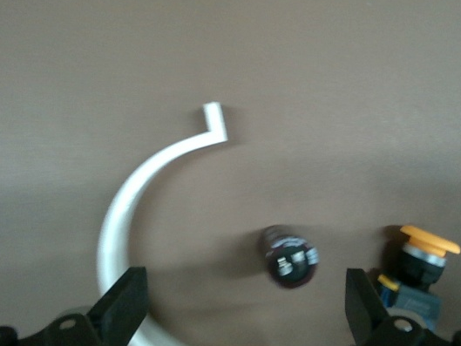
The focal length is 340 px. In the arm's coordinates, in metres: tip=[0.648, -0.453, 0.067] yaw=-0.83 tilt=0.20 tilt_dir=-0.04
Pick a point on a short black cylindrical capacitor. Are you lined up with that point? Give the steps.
Short black cylindrical capacitor: pixel (291, 256)
Going straight down, the gripper lands at: (239, 256)
Offset right in the image ~ 0.026 m
Offset up in the image ~ 0.010 m
Image right, in the arm's axes = (cos(yaw), sin(yaw)) = (cos(-0.83), sin(-0.83)) = (0.675, -0.738)
Image up, in the arm's axes = (-sin(yaw), cos(yaw)) = (0.738, 0.675)
Move = offset right * image right + offset up * image up = 0.026 * (0.675, -0.738) + 0.010 * (0.738, 0.675) = (0.025, -0.012) m
Goal = tip + move = (0.648, -0.453) + (0.025, -0.012) = (0.673, -0.465) m
Distance to move = sqrt(0.025**2 + (-0.012)**2) = 0.028 m
Lined up (within 0.02 m)? 0.028 >= 0.02, so no
